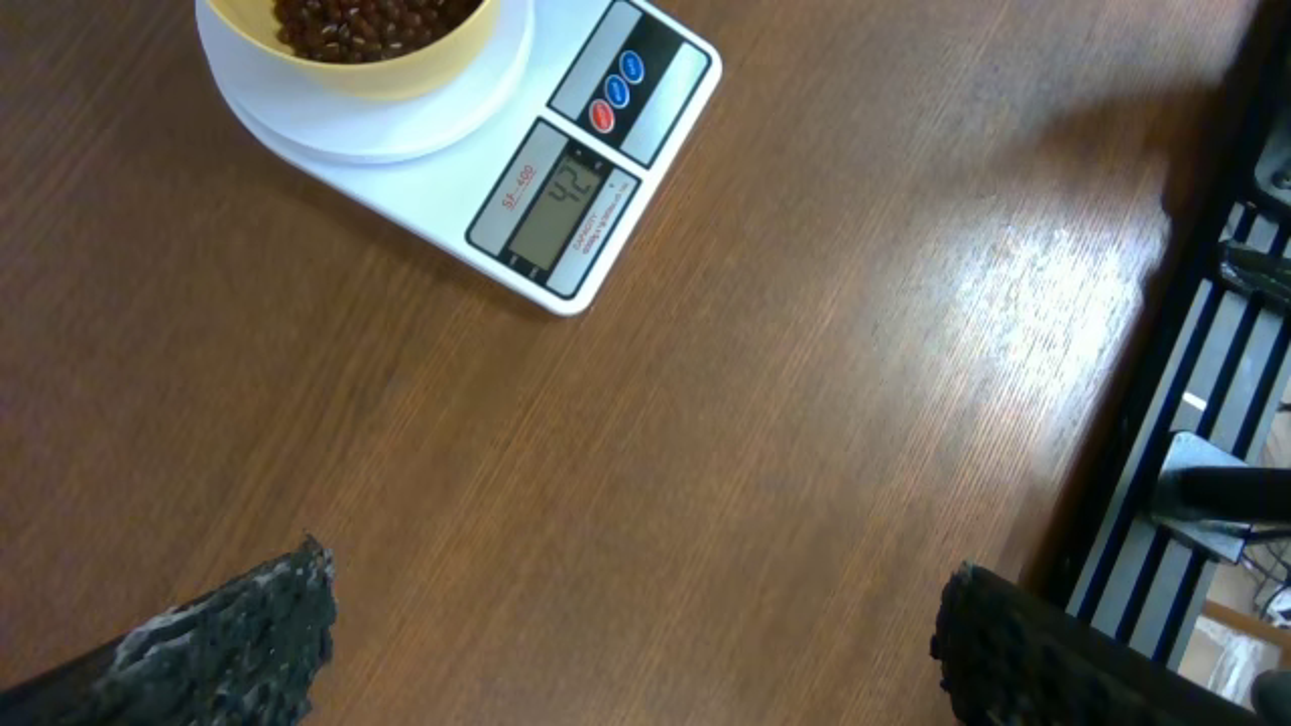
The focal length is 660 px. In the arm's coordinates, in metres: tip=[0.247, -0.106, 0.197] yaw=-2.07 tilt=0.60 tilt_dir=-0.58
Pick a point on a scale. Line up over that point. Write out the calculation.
Scale: pixel (513, 164)
Where the gripper would land: (616, 502)
Gap right in the image: about -0.049 m
Gap up in the image: about 0.151 m
Image right, in the arm's axes = (cos(yaw), sin(yaw)) = (cos(-2.07), sin(-2.07)) = (-0.479, -0.878)
Image up, in the arm's axes = (-sin(yaw), cos(yaw)) = (0.878, -0.479)
Move = gap right * image right + gap up * image up = -0.049 * (-0.479, -0.878) + 0.151 * (0.878, -0.479) = (0.156, -0.029) m
Target = tip + move = (0.247, -0.106) + (0.156, -0.029) = (0.403, -0.135) m
Distance to move = sqrt(0.156^2 + (-0.029)^2) = 0.159 m
Lined up before moving (within 0.02 m)? 0.159 >= 0.02, so no
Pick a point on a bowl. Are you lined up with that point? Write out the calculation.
Bowl: pixel (396, 79)
Where the gripper would land: (616, 502)
Gap right in the image: about -0.089 m
Gap up in the image: about 0.162 m
Image right, in the arm's axes = (cos(yaw), sin(yaw)) = (cos(-2.07), sin(-2.07)) = (-0.479, -0.878)
Image up, in the arm's axes = (-sin(yaw), cos(yaw)) = (0.878, -0.479)
Move = gap right * image right + gap up * image up = -0.089 * (-0.479, -0.878) + 0.162 * (0.878, -0.479) = (0.185, 0.001) m
Target = tip + move = (0.247, -0.106) + (0.185, 0.001) = (0.432, -0.105) m
Distance to move = sqrt(0.185^2 + 0.001^2) = 0.185 m
Lined up (within 0.02 m)? 0.185 >= 0.02, so no
